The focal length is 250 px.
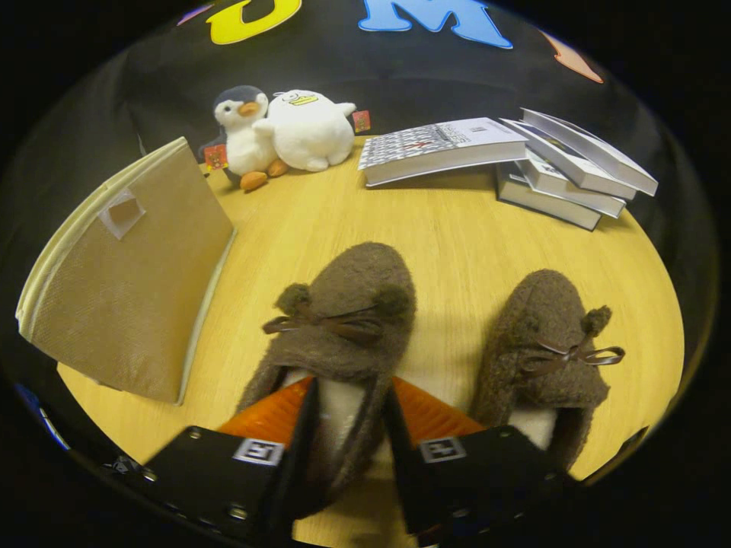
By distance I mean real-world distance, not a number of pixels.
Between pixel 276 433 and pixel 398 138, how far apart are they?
18.13 inches

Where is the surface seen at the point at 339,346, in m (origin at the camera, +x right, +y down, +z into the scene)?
(-0.014, 0.045, 0.128)

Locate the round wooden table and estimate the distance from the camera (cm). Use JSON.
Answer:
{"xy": [450, 235], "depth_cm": 26.4}

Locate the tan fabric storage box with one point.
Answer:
(122, 281)

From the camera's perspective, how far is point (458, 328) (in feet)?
0.657

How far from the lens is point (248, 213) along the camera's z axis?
1.167ft

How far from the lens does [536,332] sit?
0.402 ft

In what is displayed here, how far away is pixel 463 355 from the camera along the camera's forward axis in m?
0.185

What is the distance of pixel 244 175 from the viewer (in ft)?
1.228

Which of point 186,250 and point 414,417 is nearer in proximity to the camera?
point 414,417

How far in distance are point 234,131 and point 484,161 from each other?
39.2 centimetres

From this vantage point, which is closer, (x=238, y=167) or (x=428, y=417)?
(x=428, y=417)

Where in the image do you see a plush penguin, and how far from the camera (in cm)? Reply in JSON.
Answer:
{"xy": [244, 133], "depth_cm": 32.3}

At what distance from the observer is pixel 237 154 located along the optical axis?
0.342 m

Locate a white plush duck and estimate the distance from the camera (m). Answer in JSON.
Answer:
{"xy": [311, 129], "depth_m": 0.336}

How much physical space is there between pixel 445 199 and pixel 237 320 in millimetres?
297

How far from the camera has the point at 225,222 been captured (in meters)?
0.294

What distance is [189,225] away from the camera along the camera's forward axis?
21.7 centimetres

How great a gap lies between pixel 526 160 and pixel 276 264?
36.9 cm

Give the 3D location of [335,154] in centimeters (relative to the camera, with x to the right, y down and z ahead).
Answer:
(-5.0, -24.4, 39.3)

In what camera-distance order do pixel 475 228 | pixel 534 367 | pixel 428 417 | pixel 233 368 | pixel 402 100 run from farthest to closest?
pixel 402 100, pixel 475 228, pixel 233 368, pixel 534 367, pixel 428 417
